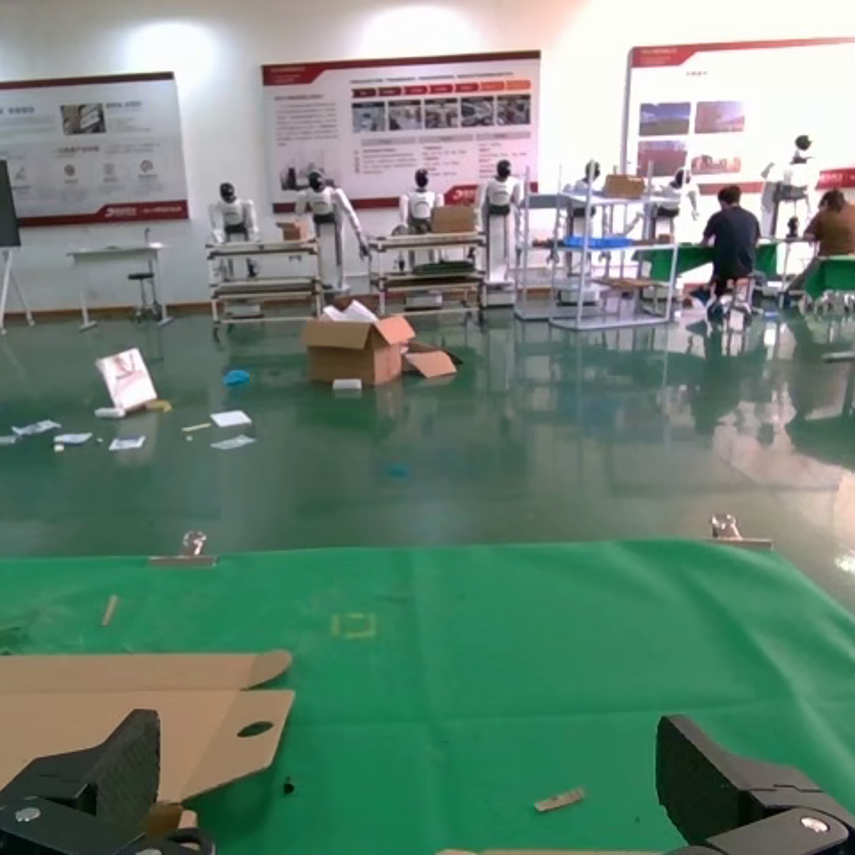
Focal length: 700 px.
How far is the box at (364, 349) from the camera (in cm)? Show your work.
Actual size ≈ 58.6 cm
Opposite edges: (309, 351), (400, 349)
Apparent size = √((400 - 309)² + (351 - 349)²) = 91 px
Depth = focal length · actual size / apparent size = 700 · 58.6 / 91 = 450.8 cm
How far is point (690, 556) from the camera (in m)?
0.72
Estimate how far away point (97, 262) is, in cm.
718.9
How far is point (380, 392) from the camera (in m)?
4.71
